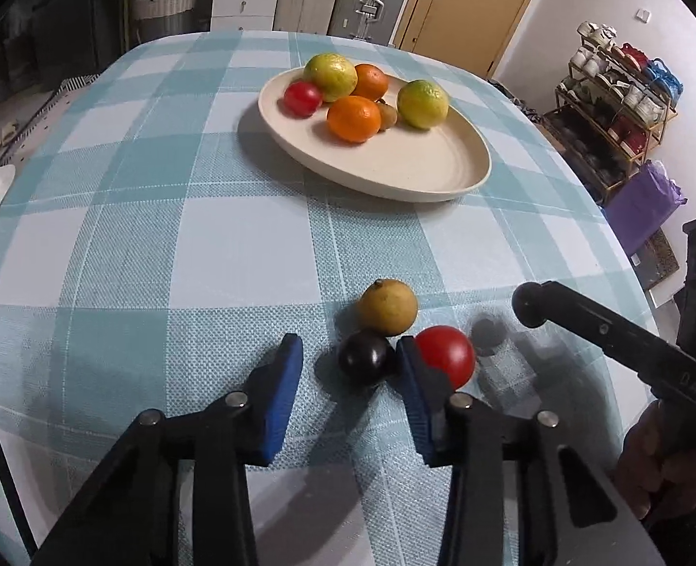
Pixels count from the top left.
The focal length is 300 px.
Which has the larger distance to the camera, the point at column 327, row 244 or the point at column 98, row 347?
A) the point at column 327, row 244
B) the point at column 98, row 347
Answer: A)
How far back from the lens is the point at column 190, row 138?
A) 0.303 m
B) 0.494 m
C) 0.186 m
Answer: C)
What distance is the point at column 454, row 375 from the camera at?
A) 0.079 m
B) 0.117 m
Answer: B)
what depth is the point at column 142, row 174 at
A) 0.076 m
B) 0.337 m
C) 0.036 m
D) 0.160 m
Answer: D)
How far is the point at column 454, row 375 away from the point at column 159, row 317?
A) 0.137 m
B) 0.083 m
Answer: A)
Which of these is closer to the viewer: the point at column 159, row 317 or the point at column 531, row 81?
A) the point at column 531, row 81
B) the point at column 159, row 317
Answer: B)
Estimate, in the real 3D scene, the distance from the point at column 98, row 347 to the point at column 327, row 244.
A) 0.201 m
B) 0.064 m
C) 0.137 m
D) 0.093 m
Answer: C)
